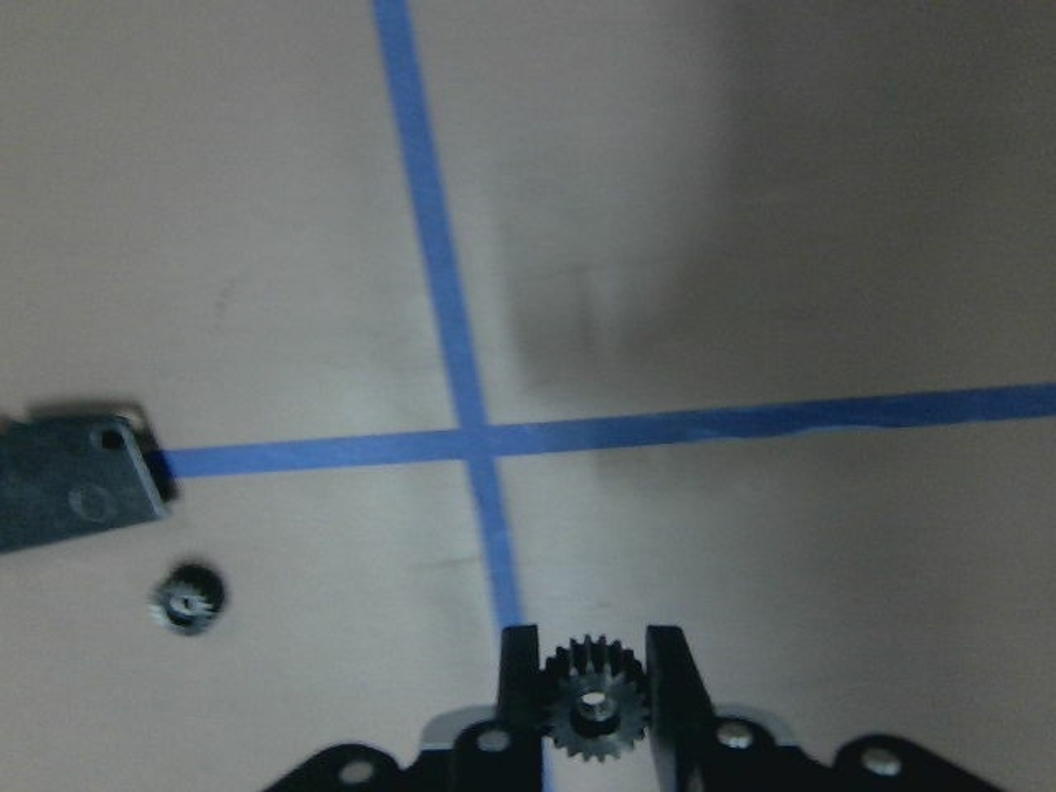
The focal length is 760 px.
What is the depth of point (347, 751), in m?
0.106
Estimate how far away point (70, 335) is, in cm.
24.1
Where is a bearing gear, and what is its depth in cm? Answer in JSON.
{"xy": [591, 677], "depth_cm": 14.0}
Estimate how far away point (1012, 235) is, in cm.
20.4
